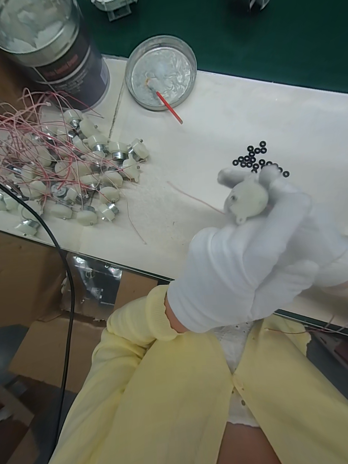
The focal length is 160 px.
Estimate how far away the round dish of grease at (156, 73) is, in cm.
29.7
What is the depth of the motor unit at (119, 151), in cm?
28.7
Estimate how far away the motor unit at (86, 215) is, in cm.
28.6
